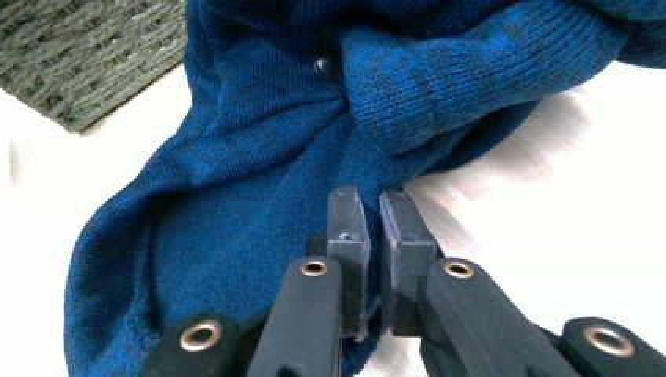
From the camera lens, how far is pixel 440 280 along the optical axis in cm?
6.5

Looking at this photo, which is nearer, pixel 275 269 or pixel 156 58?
pixel 275 269

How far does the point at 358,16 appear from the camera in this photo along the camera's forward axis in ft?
0.318

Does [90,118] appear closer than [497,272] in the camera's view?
No

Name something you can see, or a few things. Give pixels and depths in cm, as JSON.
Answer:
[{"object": "blue knit", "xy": [237, 175], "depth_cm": 12.4}]

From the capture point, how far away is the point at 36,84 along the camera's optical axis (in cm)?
20.1

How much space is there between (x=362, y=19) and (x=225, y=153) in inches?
2.53

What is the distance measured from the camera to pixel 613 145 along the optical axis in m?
0.124

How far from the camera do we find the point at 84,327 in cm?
10.1

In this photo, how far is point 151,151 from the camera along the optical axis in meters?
0.205

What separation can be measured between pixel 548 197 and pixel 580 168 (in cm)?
1.6

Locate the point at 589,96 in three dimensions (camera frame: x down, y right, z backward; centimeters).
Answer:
(-3.7, 10.2, -13.5)

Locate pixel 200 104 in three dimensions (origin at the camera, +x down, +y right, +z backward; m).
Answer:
(-0.036, -0.057, -0.147)

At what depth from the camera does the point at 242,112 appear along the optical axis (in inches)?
4.99

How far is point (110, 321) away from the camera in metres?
0.107

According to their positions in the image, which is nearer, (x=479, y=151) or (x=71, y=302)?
(x=71, y=302)

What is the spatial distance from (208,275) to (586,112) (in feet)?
0.494

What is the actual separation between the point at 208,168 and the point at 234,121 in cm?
2.0
